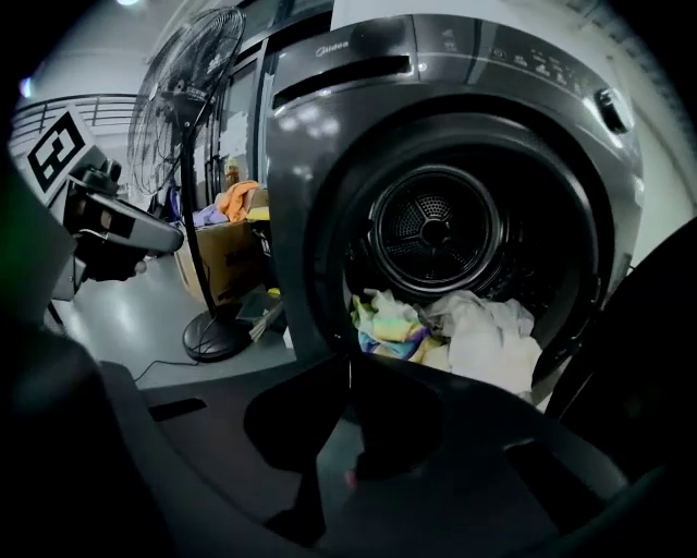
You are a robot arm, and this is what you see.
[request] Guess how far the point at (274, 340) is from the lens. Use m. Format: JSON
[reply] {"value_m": 0.680}
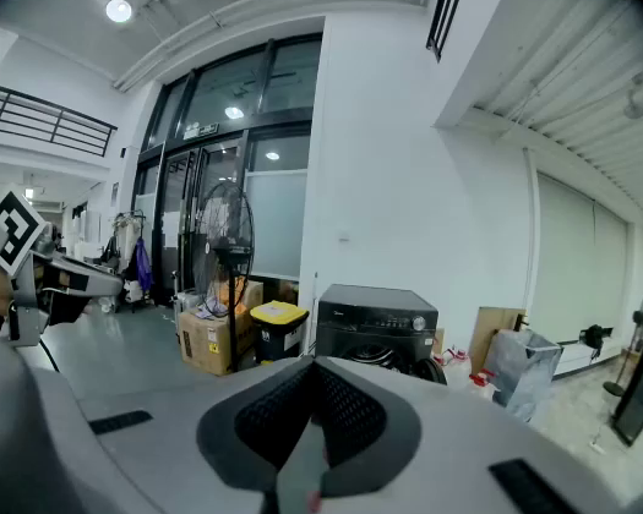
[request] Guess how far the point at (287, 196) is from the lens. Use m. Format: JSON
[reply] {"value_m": 2.033}
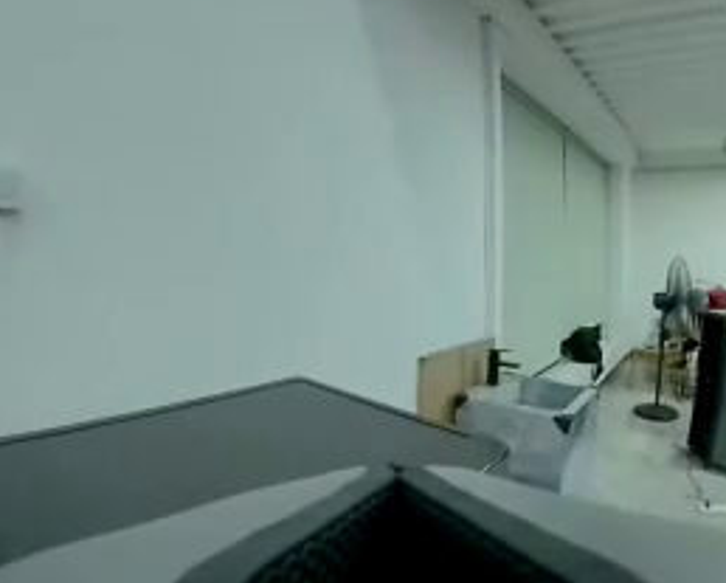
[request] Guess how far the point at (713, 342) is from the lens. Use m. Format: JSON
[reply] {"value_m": 2.398}
